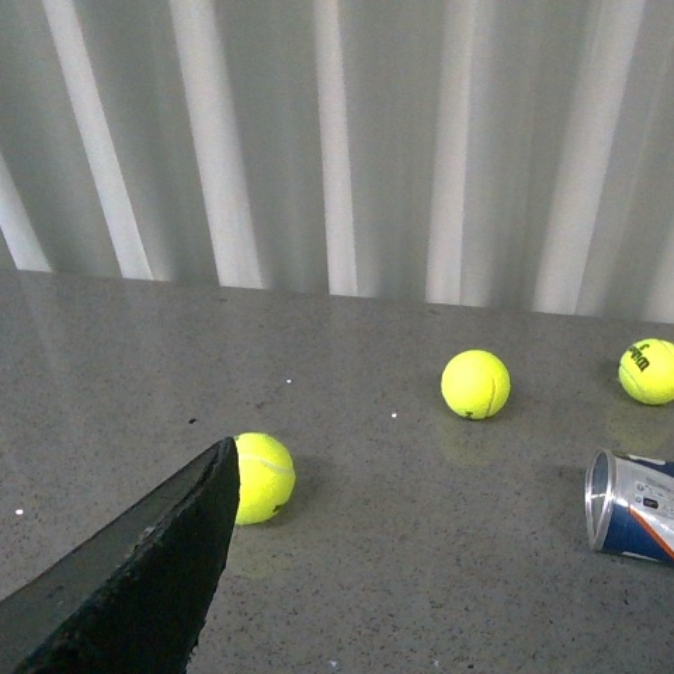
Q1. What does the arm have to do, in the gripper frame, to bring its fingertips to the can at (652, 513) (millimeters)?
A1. 162 millimeters right, 233 millimeters down, 207 millimeters forward

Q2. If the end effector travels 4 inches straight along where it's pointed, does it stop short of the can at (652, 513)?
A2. yes

